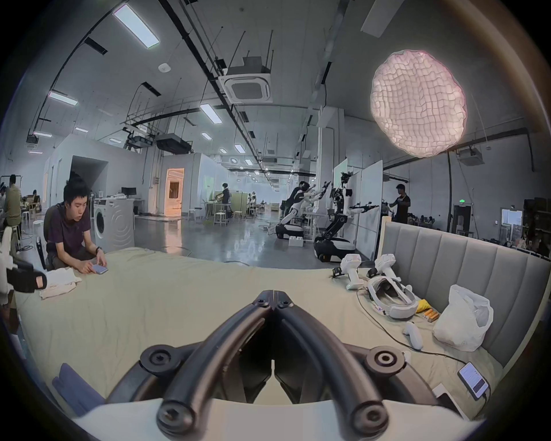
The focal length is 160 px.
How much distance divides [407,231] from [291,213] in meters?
3.42

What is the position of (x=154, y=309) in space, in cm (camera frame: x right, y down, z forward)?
(-44.3, 32.6, 43.3)

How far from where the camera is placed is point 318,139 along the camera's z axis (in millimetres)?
6387

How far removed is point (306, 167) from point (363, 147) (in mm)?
2789

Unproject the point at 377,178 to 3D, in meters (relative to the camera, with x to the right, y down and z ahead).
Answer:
(1.747, -0.715, 2.394)

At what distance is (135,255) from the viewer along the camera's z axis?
2.755 feet

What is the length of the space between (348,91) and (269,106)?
314.1 centimetres

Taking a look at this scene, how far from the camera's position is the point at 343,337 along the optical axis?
41.7cm

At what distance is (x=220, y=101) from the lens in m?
3.88

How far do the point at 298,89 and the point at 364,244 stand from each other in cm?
511.3

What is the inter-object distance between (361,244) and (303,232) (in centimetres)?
143.5

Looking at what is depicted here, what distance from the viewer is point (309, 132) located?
20.818ft

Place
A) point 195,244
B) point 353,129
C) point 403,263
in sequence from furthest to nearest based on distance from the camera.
point 353,129 > point 195,244 > point 403,263

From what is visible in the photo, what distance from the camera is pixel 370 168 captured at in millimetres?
2654

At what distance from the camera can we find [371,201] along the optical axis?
2.60m

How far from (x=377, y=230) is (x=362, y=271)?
1777mm

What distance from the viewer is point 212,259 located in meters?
2.37

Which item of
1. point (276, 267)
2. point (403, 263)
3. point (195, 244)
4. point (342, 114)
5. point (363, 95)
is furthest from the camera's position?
point (342, 114)

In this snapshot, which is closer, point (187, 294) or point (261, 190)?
point (187, 294)

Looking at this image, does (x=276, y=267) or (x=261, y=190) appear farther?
(x=261, y=190)

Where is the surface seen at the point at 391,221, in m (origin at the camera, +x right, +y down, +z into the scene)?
(0.805, 0.006, 0.954)

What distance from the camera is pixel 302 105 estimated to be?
520.6 centimetres

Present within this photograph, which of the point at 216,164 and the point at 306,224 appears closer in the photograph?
the point at 306,224
